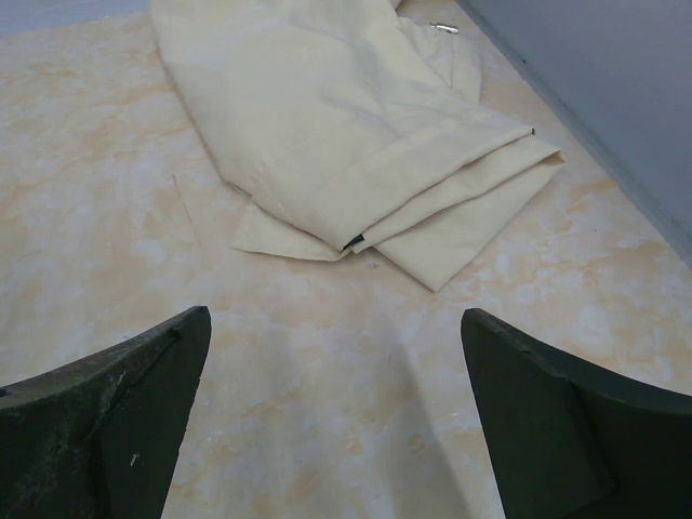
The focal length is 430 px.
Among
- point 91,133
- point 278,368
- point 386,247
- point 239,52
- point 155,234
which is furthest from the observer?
point 91,133

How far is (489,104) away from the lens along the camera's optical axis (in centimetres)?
31.9

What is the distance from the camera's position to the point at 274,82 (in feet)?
0.89

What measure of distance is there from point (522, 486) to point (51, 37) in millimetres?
497

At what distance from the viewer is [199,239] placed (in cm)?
25.8

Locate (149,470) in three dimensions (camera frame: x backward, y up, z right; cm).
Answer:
(-10.8, -5.4, -5.1)

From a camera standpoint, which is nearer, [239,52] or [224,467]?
[224,467]

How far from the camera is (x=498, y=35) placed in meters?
0.42

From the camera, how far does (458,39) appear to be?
0.34 meters

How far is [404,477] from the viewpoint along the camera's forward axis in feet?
0.61

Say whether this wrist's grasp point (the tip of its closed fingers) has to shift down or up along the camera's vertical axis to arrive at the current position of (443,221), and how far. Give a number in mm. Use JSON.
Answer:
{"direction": "up", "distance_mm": 44}

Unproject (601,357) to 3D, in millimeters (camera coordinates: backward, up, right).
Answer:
(-213, -48, 130)

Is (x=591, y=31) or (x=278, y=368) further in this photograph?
(x=591, y=31)

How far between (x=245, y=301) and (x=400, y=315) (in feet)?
0.28

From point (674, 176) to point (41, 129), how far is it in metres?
0.46

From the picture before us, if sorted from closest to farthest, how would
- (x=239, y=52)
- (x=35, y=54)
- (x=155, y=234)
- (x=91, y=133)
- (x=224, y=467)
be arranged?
(x=224, y=467)
(x=155, y=234)
(x=239, y=52)
(x=91, y=133)
(x=35, y=54)

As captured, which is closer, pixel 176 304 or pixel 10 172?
pixel 176 304

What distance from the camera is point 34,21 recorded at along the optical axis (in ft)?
1.31

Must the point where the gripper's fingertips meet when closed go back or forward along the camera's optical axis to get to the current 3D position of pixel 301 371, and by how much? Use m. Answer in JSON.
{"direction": "forward", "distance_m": 0.064}

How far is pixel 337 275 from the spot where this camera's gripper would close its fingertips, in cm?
9.4

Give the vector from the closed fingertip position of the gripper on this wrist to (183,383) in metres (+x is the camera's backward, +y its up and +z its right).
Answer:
(0.020, -0.017, -0.046)

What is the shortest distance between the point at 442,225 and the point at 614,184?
13.1 centimetres

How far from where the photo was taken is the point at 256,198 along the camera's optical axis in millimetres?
256

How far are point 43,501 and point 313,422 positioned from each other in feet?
0.45

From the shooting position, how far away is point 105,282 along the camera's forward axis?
0.24m

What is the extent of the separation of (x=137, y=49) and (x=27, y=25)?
123 mm

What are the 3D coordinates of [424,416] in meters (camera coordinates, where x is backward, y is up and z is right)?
(-0.199, -0.072, 0.037)
